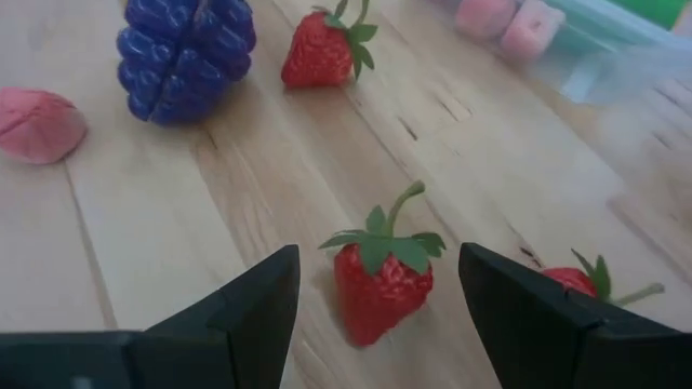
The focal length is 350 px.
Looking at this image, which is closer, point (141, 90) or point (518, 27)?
point (141, 90)

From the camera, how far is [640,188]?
0.172m

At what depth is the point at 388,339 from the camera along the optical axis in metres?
0.124

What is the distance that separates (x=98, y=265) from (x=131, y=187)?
3.2 cm

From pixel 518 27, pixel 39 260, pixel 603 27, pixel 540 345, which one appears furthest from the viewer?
pixel 518 27

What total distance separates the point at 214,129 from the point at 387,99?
8.4 cm

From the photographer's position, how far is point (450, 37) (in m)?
0.207

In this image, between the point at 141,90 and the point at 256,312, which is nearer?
the point at 256,312

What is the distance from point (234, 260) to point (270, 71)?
0.098m

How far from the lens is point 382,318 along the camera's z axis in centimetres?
10.8

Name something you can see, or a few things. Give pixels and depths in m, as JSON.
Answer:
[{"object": "strawberry", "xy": [380, 275], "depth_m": 0.104}, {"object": "purple grapes", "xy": [186, 54], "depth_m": 0.129}]

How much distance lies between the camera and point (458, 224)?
0.149 meters

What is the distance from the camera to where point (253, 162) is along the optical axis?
15.0cm

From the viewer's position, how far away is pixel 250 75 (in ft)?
0.567

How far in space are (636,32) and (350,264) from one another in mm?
154

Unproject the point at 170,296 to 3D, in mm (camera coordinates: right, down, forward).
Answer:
(-61, 34, 120)

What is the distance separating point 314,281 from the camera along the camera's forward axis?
0.130 meters

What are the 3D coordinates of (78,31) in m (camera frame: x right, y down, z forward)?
(-0.133, -0.082, 0.172)
